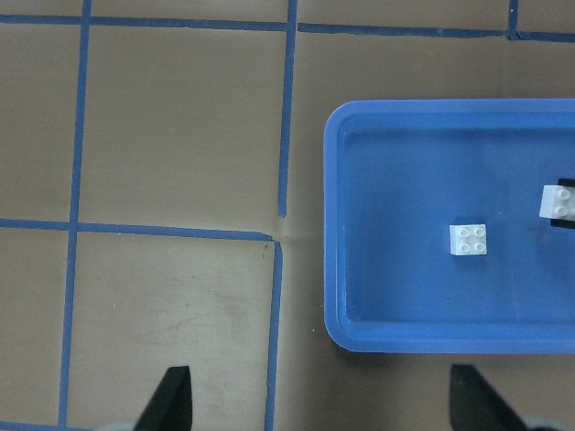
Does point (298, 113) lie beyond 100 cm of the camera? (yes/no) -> no
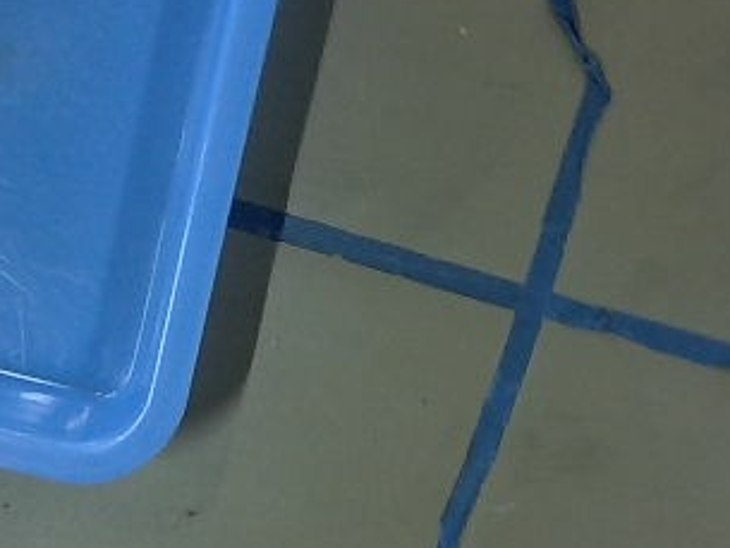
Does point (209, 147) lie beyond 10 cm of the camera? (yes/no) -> yes
